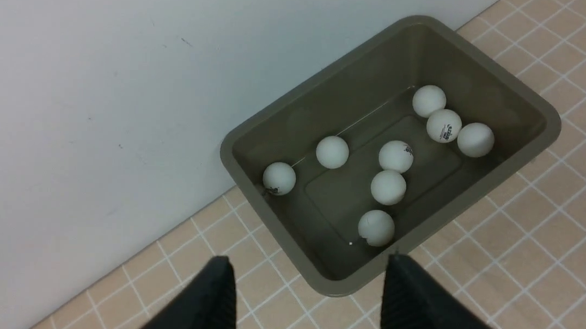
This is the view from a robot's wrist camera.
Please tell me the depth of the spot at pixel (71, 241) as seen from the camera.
53.8 centimetres

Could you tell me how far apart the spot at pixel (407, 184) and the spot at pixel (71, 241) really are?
38.7 centimetres

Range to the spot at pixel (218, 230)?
60.5 centimetres

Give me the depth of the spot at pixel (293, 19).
50.0 centimetres

